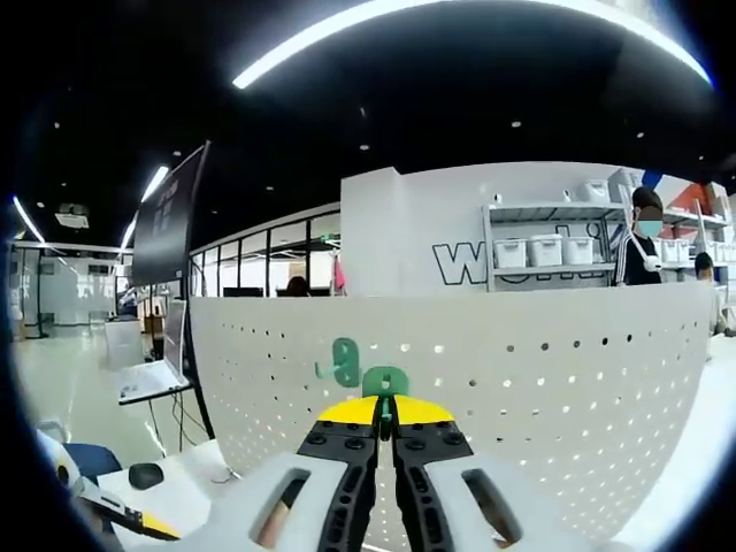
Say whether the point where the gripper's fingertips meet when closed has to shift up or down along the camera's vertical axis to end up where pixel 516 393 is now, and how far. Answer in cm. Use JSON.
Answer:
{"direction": "down", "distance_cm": 2.4}

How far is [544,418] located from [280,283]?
4.416 m

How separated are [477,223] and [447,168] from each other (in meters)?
0.779

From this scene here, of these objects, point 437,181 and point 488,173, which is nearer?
point 488,173

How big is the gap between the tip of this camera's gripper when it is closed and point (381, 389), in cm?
1.6

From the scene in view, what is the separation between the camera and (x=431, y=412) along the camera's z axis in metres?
0.094

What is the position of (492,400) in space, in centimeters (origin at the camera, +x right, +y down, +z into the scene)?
(8.1, 8.6, 14.9)

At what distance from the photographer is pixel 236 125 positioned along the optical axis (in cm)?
180.4

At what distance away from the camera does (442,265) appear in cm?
259.7

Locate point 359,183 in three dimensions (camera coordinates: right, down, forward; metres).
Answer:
(-0.278, -1.254, 2.880)

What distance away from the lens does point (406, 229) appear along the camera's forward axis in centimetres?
276.4

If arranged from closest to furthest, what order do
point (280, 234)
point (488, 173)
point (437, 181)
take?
point (488, 173) < point (437, 181) < point (280, 234)

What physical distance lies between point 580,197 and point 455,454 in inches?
120.61

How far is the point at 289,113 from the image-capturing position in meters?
1.825

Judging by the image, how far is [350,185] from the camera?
9.608 ft

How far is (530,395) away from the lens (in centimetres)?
13.8

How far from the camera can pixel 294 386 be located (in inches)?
8.79

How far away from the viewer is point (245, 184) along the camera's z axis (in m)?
2.983

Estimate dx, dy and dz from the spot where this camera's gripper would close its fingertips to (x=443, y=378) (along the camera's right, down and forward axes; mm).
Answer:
(34, 15, 37)

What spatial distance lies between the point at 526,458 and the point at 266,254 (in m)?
4.732

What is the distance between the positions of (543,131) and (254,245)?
16.492 feet

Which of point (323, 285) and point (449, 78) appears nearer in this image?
point (449, 78)

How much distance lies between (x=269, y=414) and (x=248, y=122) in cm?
269.1

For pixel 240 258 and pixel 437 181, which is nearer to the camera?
pixel 437 181

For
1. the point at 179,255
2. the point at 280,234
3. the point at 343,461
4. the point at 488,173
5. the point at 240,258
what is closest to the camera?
the point at 343,461

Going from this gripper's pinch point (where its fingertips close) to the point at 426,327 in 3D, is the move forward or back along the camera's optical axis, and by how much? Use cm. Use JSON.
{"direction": "forward", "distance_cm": 4.3}

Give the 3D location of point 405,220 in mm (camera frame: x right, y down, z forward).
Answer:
(279, -733, 2771)
